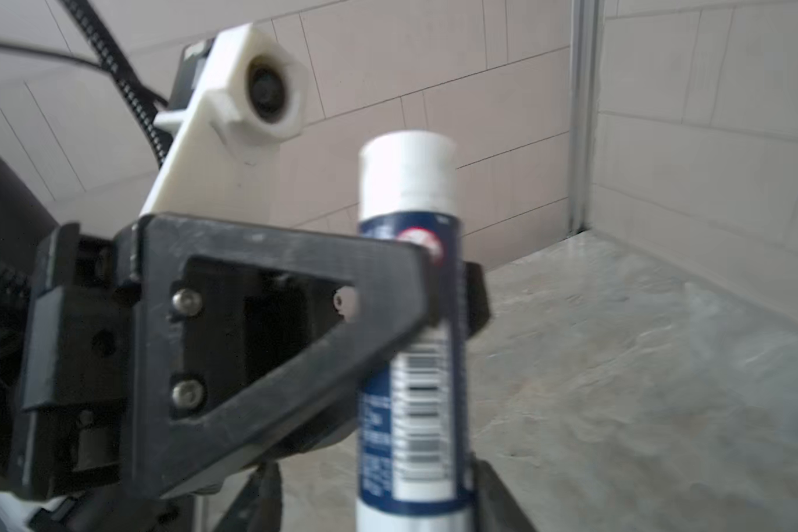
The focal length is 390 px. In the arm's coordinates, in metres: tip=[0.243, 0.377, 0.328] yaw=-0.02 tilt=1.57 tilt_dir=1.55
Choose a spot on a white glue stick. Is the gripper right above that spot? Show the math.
White glue stick: pixel (413, 433)
Spot straight below the gripper: (367, 486)
Gap right in the image ≈ 0.014 m
Gap up in the image ≈ -0.008 m, ignoring height (the point only appears above the landing spot because of the viewpoint)
Image right, in the arm's axes = (cos(yaw), sin(yaw)) = (cos(-0.02), sin(-0.02)) = (1.000, -0.020)
Image up, in the arm's axes = (-sin(yaw), cos(yaw)) = (0.020, 1.000)
Move = gap right * image right + gap up * image up = 0.014 * (1.000, -0.020) + (-0.008) * (0.020, 1.000) = (0.014, -0.008) m
Goal = tip + move = (0.243, 0.377) + (0.014, -0.008) = (0.257, 0.369) m
Distance to move = sqrt(0.014^2 + (-0.008)^2) = 0.016 m
Lined up (within 0.02 m)? 0.016 < 0.02, so yes
